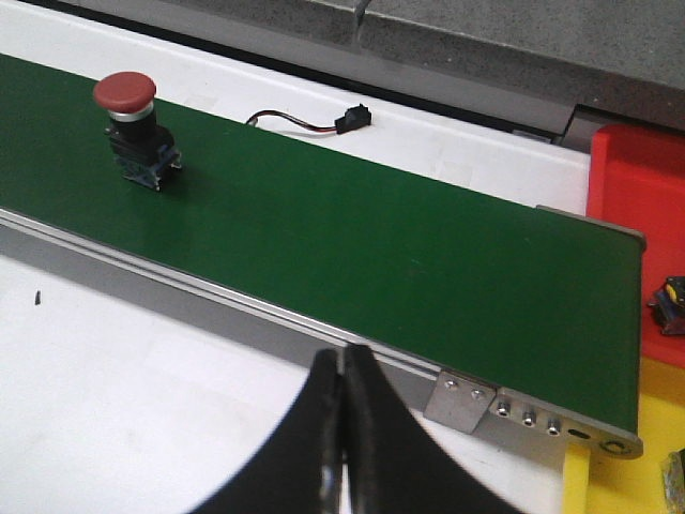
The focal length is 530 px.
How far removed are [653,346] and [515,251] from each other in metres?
0.114

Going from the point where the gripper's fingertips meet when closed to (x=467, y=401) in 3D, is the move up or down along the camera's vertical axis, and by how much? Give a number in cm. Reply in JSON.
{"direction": "down", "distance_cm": 6.2}

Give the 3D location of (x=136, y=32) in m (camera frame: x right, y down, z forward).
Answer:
(-0.242, -0.253, 0.635)

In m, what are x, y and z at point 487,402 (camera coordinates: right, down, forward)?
(0.087, 0.092, 0.309)

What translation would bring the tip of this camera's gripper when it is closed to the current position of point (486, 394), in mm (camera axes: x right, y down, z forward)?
(82, 54, 189)

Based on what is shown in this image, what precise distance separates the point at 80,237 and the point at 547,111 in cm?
43.8

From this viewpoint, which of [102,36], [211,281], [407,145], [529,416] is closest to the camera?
[529,416]

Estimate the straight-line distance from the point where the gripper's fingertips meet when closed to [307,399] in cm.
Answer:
2.9

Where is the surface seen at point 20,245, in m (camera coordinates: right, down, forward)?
(-0.260, 0.001, 0.436)

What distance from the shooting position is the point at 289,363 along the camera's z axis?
0.379m

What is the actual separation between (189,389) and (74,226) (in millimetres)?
135

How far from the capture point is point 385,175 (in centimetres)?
40.3

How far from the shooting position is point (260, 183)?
0.392m

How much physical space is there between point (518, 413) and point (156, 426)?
22.7 centimetres

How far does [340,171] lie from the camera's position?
1.324ft

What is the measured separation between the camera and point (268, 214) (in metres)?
0.374

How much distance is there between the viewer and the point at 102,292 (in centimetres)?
41.0

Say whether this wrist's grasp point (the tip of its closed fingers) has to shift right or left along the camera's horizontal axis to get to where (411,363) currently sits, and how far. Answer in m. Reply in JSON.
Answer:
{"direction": "right", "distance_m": 0.040}

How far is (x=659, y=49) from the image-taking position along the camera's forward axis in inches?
19.13

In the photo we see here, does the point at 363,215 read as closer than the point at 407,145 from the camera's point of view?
Yes

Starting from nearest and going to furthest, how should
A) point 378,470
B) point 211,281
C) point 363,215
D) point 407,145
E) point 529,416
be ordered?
1. point 378,470
2. point 529,416
3. point 211,281
4. point 363,215
5. point 407,145

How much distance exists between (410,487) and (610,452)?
0.289 m

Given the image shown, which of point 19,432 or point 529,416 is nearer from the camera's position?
point 529,416

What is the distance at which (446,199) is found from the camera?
1.280ft

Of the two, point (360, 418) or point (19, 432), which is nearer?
point (360, 418)

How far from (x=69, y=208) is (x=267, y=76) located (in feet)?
0.972

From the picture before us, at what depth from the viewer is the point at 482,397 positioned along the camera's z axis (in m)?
0.309
